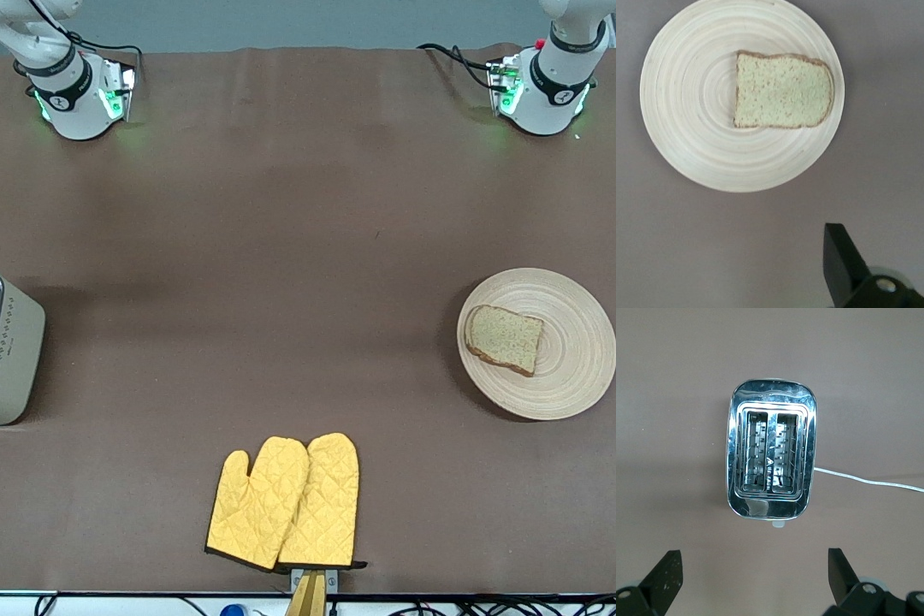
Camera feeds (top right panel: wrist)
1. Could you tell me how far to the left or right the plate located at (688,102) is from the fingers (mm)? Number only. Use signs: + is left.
67
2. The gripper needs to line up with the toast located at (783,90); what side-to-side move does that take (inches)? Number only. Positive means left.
-3.0
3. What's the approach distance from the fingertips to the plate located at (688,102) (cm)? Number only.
41.3
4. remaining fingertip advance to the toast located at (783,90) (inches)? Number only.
15.5
